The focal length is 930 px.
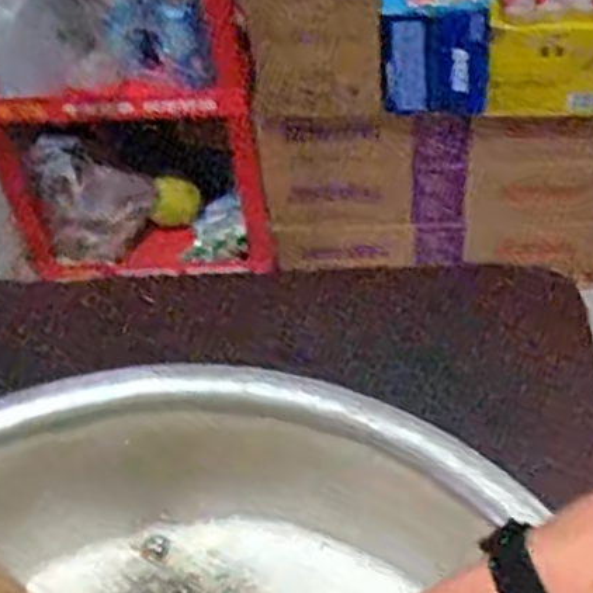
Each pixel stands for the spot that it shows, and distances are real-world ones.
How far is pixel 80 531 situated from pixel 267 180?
0.932 meters

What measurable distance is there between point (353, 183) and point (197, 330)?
0.393 m

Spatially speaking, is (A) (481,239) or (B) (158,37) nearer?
(B) (158,37)

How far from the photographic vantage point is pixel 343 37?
1466 mm

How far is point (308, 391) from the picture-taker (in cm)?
65.3

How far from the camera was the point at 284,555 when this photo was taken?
0.701 metres

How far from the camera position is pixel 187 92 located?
1.559 m

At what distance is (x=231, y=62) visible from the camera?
1.517 m

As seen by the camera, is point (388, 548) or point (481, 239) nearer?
point (388, 548)

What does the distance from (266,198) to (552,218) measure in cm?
54.1

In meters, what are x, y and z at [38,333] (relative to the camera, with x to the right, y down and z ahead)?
(-0.471, 0.068, 1.725)

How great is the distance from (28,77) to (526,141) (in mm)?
826

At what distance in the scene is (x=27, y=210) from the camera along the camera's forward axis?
5.299 feet

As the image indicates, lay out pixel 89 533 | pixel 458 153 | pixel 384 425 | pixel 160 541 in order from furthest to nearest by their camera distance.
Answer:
pixel 458 153
pixel 89 533
pixel 160 541
pixel 384 425

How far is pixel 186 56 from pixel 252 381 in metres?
0.976

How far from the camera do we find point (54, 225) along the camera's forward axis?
165.3 cm

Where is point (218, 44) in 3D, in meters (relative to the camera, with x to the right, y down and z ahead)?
(-0.123, -0.401, 1.493)

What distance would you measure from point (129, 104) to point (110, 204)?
23.6cm

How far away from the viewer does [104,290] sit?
1.704 metres

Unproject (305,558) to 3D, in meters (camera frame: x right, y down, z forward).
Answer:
(0.007, 0.197, 0.696)

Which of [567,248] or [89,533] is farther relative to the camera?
[567,248]

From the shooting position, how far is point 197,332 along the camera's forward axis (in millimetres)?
1719

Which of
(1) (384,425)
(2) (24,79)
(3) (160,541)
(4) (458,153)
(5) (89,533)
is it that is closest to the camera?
(1) (384,425)
